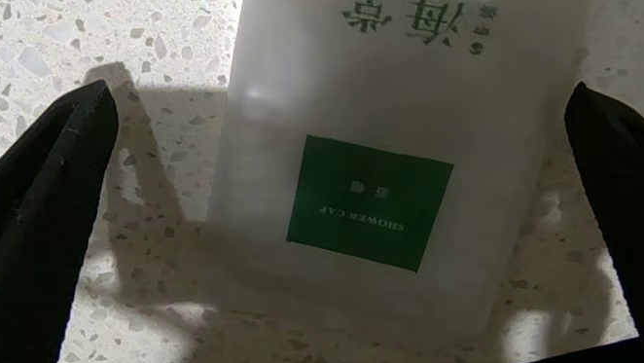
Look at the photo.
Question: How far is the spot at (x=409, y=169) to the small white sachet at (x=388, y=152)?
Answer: About 0.6 cm

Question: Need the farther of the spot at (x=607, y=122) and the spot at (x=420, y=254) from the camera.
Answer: The spot at (x=420, y=254)

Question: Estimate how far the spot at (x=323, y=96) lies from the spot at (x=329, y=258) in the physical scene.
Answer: About 3.8 cm

